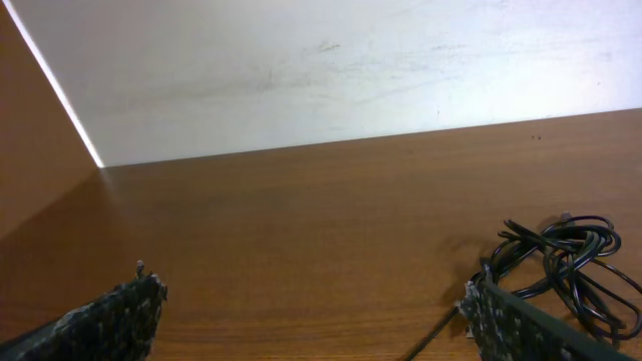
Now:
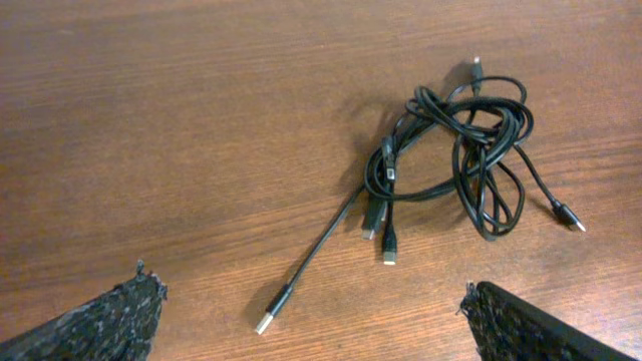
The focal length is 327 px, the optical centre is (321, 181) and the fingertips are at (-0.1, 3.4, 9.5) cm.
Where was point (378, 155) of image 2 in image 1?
[477, 277]
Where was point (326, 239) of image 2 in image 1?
[431, 339]
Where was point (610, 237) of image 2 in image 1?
out of view
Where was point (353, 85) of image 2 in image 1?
[453, 229]
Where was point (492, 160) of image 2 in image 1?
[579, 262]
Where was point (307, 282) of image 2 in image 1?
out of view
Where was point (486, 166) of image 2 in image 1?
[574, 268]
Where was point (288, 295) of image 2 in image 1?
out of view
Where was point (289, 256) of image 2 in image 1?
[396, 350]
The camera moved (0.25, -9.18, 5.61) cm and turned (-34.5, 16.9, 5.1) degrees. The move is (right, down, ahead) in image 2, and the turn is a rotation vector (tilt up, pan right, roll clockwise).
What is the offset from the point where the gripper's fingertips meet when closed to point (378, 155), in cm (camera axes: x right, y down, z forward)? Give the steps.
Same point in image 1: (477, 277)
Lens distortion: small
Without the rotation = (477, 277) rotated by (34.5, -16.9, -5.1) degrees = (369, 64)
Shift in y = 64 - 155 = -91 px
Pixels from centre = 64 - 181 = -117 px
Depth = (focal length * move down - pixels from centre * move ahead) / shift = (327 * (-9.18) - (-117) * 5.61) / (-91) = (-3001.86 - (-656.37)) / (-91) = -2345.49 / (-91) = 25.8 cm
Right of the camera = (x - centre x) * depth / focal length = (378 - 321) * 25.8 / 327 = 4.5 cm
Down from the camera = (y - centre y) * depth / focal length = (155 - 181) * 25.8 / 327 = -2.1 cm
Offset = (right, down, depth) - fingertips = (4.5, -2.1, 25.8) - (-0.1, 3.4, 9.5) = (4.6, -5.5, 16.3) cm
Between the fingers? no
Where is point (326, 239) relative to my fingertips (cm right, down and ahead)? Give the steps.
Same point in image 1: (431, 339)
Lens distortion: small
Without the rotation = (431, 339) rotated by (34.5, -16.9, -5.1) degrees = (327, 123)
Shift in y = 123 - 239 = -116 px
Pixels from centre = 123 - 181 = -58 px
Depth = (focal length * move down - pixels from centre * move ahead) / shift = (327 * (-9.18) - (-58) * 5.61) / (-116) = (-3001.86 - (-325.38)) / (-116) = -2676.48 / (-116) = 23.1 cm
Right of the camera = (x - centre x) * depth / focal length = (326 - 321) * 23.1 / 327 = 0.4 cm
Down from the camera = (y - centre y) * depth / focal length = (239 - 181) * 23.1 / 327 = 4.1 cm
Offset = (right, down, depth) - fingertips = (0.4, 4.1, 23.1) - (-0.1, 3.4, 9.5) = (0.5, 0.7, 13.6) cm
Between the fingers? no
